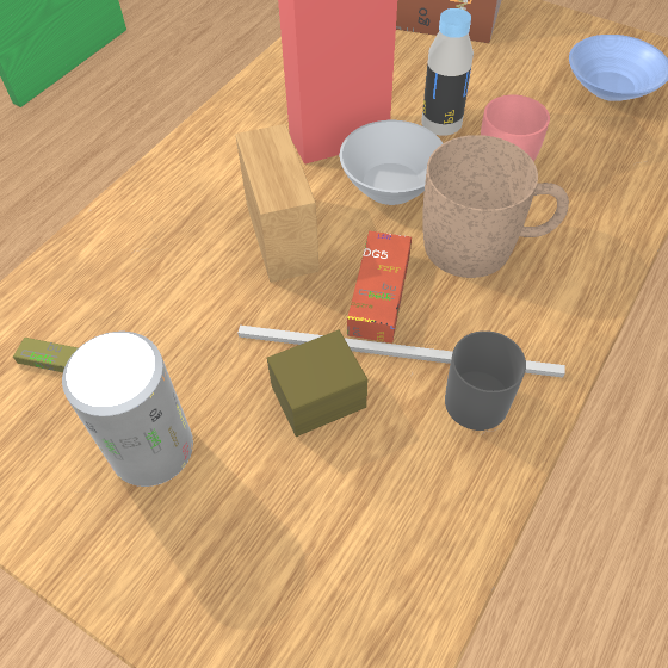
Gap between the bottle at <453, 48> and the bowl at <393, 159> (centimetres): 4.2
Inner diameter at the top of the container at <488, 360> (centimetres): 5.3
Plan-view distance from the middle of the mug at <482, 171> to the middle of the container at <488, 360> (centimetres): 17.5
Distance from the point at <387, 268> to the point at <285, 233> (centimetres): 9.6
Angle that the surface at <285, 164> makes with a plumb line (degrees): 90
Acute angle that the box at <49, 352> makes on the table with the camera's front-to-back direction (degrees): 75
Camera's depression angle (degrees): 55
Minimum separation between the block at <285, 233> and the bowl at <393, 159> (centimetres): 4.9
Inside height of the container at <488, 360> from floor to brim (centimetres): 5.6
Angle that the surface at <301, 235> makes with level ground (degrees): 90
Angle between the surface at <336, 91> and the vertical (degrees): 0
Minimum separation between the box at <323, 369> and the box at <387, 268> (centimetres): 2.6
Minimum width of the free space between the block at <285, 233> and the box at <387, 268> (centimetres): 4.1
